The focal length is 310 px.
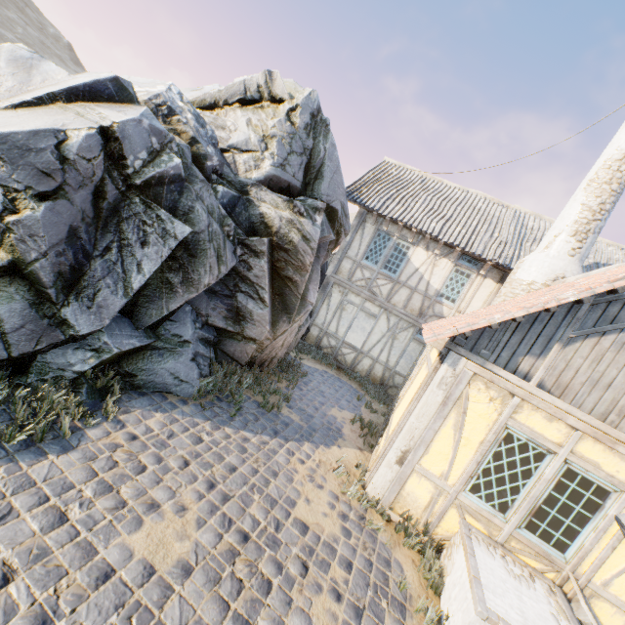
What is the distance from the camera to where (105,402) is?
447cm

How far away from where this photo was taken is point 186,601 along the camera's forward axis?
2.87m

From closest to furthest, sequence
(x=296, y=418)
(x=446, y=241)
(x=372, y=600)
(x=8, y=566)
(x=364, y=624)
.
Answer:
(x=8, y=566) < (x=364, y=624) < (x=372, y=600) < (x=296, y=418) < (x=446, y=241)

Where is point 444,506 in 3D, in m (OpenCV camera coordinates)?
(2.13, 3.12, 5.03)

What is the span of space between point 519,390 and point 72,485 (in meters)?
5.86

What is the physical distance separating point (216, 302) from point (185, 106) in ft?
13.8

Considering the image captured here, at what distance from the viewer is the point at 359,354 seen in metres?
12.0

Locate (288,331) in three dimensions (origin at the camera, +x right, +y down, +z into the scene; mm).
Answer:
(-639, 508, 8344)

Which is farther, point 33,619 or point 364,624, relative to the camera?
point 364,624

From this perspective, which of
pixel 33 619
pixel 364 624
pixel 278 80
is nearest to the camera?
pixel 33 619

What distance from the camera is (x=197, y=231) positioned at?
5.91 m

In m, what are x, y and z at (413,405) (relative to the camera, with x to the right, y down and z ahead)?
(1.77, 1.63, 5.47)

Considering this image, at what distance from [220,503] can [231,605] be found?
44.8 inches

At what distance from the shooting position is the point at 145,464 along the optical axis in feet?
13.1

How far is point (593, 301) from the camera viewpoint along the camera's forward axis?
4434 millimetres

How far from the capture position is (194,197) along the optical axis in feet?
19.9

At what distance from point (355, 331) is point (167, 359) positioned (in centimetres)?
763

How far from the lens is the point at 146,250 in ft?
16.7

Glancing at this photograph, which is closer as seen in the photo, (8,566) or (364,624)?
(8,566)

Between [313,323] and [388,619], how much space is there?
947 cm

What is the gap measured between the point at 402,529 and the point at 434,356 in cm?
320

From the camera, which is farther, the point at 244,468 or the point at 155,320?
the point at 155,320

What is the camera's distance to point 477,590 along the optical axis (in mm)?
3639
